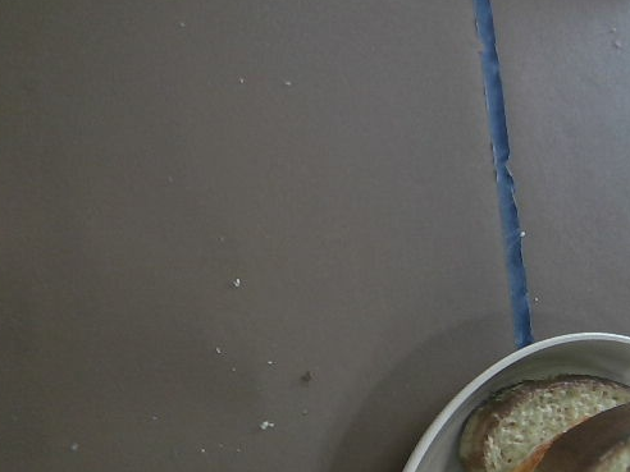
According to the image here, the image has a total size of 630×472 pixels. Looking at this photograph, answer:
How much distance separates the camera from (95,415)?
221 mm

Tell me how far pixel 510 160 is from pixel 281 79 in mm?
115

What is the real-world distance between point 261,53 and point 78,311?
12.7 centimetres

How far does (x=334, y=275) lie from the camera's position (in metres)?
0.252

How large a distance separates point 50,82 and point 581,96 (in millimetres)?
246

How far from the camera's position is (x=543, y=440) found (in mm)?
240

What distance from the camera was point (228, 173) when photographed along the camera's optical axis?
0.246 metres

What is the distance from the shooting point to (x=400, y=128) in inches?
10.59

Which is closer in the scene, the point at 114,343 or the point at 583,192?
the point at 114,343

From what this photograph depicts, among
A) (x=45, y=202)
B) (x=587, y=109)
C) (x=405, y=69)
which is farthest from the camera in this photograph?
(x=587, y=109)

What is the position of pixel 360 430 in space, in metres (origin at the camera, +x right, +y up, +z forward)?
(0.019, -0.082, 0.247)

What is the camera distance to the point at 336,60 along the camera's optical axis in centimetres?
26.5

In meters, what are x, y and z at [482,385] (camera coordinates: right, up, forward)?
(0.067, -0.060, 0.236)

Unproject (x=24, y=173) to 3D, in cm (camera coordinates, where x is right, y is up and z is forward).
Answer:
(-10.6, 2.3, 22.6)

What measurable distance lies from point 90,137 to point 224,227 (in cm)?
6.0

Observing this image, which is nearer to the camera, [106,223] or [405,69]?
[106,223]

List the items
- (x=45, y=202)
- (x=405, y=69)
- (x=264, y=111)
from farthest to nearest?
(x=405, y=69)
(x=264, y=111)
(x=45, y=202)

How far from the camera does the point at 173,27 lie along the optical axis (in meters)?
0.247

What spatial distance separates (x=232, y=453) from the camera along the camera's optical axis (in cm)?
23.2

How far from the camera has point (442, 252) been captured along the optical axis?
26.7 centimetres

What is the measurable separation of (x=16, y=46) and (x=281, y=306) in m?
0.140

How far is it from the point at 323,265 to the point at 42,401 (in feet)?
0.381

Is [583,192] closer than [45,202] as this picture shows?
No
